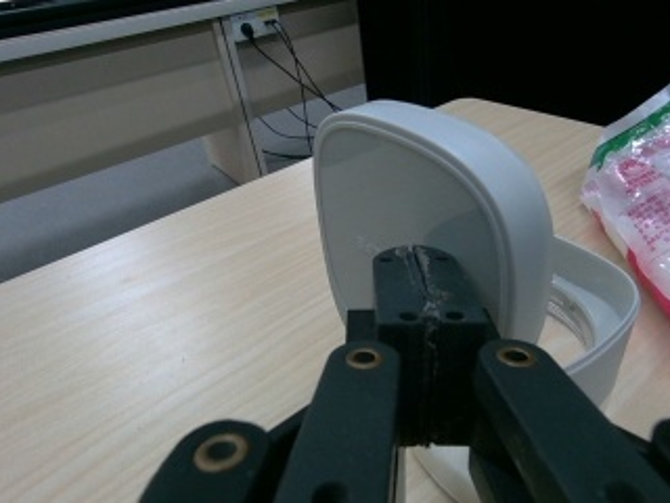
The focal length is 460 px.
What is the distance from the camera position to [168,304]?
35.7 cm

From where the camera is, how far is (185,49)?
5.058 ft

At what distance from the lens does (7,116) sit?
1.34 metres

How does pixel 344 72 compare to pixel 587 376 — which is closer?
pixel 587 376

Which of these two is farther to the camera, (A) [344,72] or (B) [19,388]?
(A) [344,72]

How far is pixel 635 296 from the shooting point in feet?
0.48

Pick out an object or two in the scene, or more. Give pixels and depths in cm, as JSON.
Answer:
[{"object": "white lid", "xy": [423, 210], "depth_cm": 12.0}]

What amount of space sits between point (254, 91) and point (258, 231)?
1.43 metres

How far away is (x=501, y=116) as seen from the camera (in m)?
0.57

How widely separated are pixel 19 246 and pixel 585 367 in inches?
84.61

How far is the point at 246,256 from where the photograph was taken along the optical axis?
1.293 ft

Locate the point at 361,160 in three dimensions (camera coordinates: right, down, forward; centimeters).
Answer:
(0.8, -2.8, 13.8)

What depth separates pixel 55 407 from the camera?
291mm

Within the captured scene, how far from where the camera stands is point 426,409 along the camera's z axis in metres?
0.08

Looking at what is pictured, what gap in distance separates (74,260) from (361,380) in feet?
1.44

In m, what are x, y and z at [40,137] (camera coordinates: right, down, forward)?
(-0.864, -0.337, 1.413)
